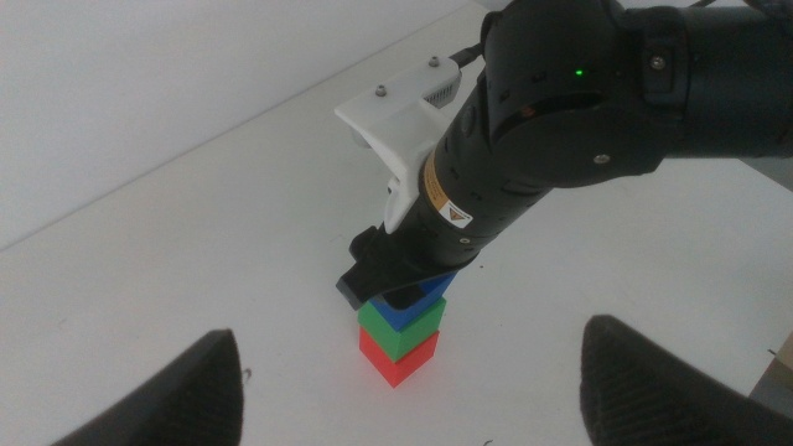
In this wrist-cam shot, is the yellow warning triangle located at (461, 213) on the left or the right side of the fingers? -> Right.
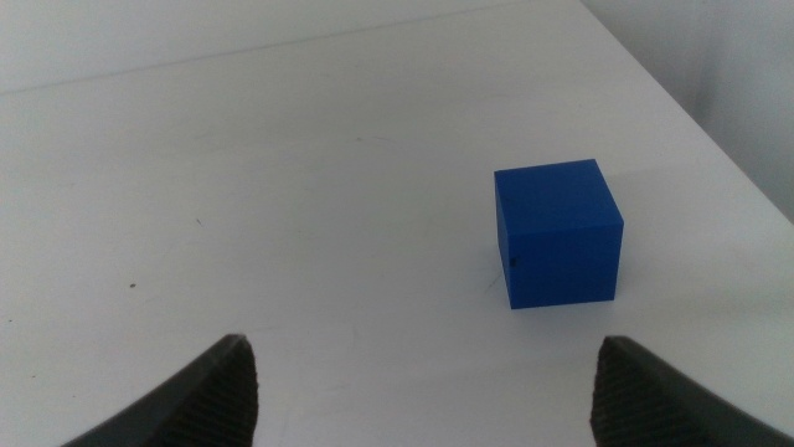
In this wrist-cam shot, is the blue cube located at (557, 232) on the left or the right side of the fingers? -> Right.
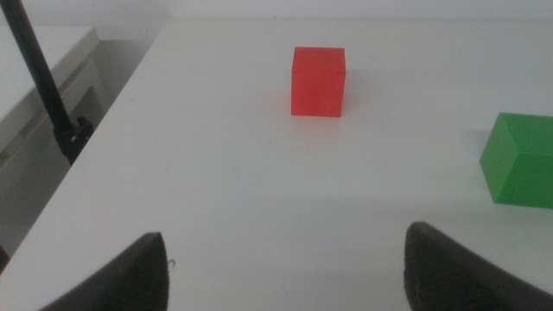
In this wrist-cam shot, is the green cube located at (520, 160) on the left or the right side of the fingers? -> Right.
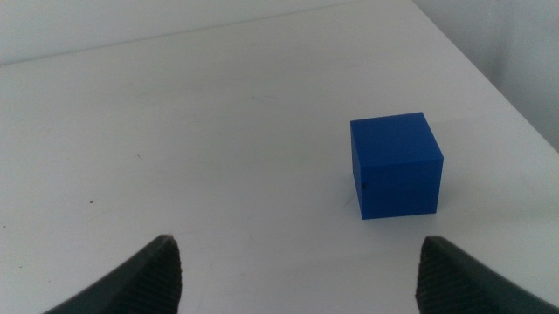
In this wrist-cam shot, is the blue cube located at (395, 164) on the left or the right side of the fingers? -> Right.
